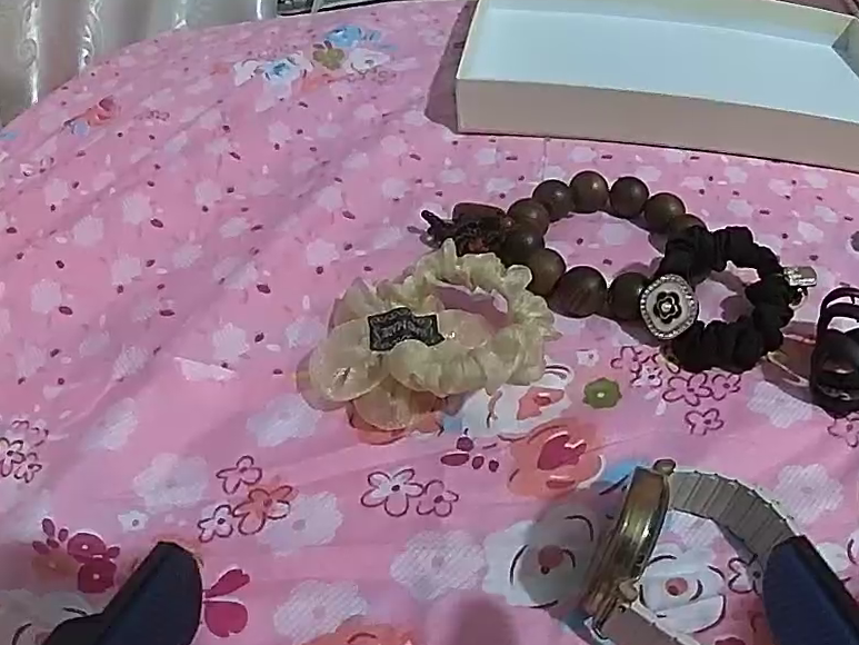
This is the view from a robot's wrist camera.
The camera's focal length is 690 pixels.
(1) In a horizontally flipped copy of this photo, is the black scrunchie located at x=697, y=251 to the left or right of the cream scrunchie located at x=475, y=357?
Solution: Left.
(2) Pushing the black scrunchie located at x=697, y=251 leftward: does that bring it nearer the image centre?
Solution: Yes.
